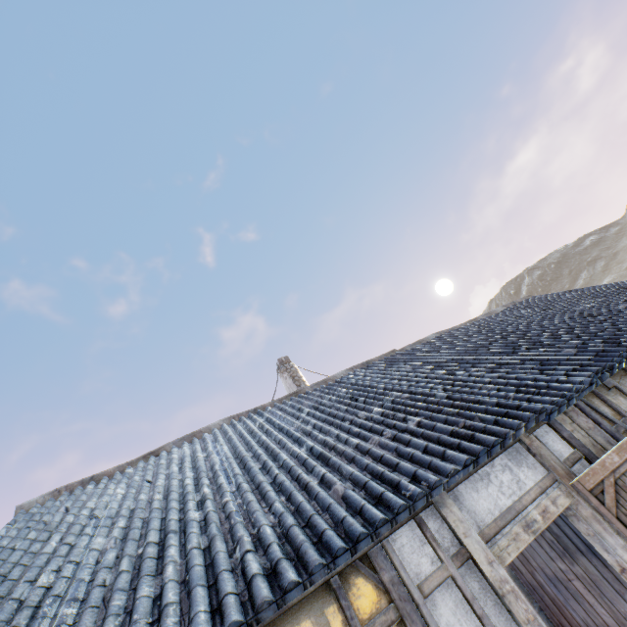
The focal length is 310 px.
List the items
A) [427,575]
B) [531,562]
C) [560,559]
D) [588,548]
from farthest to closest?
[531,562]
[560,559]
[588,548]
[427,575]

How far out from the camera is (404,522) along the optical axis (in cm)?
283

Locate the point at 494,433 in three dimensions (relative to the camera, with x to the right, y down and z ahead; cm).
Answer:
(173, 115, 300)

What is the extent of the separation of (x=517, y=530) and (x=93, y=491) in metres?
5.80

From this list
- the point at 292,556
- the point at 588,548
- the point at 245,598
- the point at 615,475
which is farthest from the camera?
the point at 588,548

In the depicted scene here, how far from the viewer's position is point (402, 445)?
336 cm

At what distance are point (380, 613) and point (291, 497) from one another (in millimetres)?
1069

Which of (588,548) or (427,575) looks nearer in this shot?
(427,575)

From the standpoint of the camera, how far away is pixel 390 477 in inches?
108

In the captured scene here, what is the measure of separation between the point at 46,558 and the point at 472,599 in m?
4.14

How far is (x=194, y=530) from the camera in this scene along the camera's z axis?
9.48ft

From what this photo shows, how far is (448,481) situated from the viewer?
2.59 m

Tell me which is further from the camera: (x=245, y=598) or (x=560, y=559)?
(x=560, y=559)

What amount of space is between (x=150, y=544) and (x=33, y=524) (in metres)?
2.82

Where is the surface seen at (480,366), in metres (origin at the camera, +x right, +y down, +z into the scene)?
(2.65, 0.85, 4.97)

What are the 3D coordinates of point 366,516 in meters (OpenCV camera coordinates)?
(0.41, 1.55, 2.39)

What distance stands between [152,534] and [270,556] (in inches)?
59.5

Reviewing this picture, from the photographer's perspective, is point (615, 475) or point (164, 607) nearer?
point (164, 607)

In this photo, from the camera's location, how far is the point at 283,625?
7.57 feet

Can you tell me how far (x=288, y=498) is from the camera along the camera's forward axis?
2990 millimetres

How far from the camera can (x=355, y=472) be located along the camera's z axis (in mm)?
2994

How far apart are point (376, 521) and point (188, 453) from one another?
3997 mm

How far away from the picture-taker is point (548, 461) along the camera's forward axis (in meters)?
3.37
